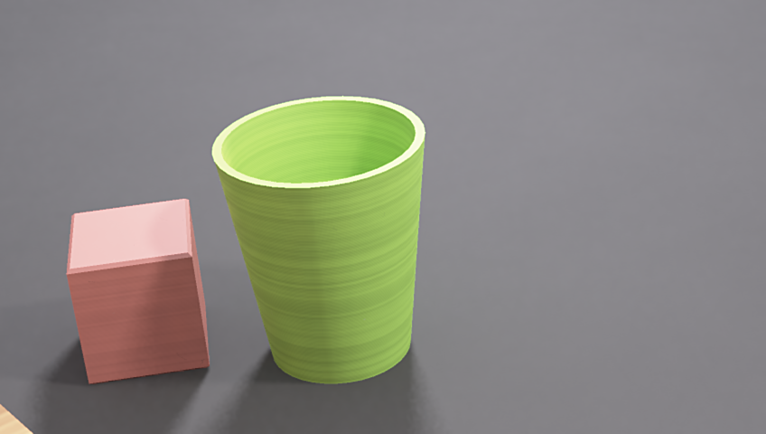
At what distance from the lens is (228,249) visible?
617 millimetres

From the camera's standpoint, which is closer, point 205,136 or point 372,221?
point 372,221

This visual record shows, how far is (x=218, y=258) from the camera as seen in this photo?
611 mm

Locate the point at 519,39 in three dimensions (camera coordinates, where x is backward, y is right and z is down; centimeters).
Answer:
(-79.7, 7.2, -9.4)

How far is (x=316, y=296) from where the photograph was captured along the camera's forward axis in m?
0.502

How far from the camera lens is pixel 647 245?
0.592m

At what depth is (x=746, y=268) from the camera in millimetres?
570

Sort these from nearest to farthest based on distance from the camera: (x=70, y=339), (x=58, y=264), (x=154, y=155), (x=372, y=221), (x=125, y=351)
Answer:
(x=372, y=221)
(x=125, y=351)
(x=70, y=339)
(x=58, y=264)
(x=154, y=155)

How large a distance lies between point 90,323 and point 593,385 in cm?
17.4

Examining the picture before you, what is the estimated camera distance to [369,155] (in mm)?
540

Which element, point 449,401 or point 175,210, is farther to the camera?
point 175,210

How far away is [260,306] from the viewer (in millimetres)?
523

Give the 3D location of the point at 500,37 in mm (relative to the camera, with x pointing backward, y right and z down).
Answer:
(-801, 63, -95)

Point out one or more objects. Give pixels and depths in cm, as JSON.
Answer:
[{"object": "cup", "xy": [328, 232], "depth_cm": 48.7}]

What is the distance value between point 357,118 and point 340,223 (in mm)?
63

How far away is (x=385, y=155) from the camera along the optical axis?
535 mm

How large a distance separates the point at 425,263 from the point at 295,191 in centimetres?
12.6

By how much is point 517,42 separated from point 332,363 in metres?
0.320
